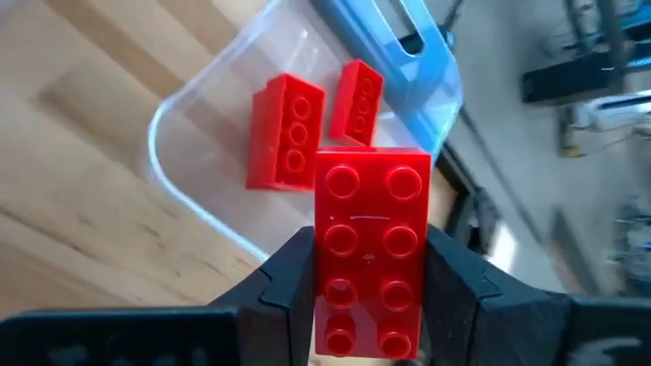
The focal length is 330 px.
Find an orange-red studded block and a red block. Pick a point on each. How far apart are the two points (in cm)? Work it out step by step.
Orange-red studded block: at (358, 98), depth ≈ 26.0 cm
Red block: at (371, 186), depth ≈ 8.8 cm
Difference across the image ≈ 6.9 cm
Depth difference = 26.0 − 8.8 = 17.2 cm
Distance = √(difference across the image² + depth difference²) = √(6.9² + 17.2²) = 18.5 cm
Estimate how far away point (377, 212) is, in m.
0.09
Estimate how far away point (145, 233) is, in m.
0.18
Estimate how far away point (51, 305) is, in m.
0.16
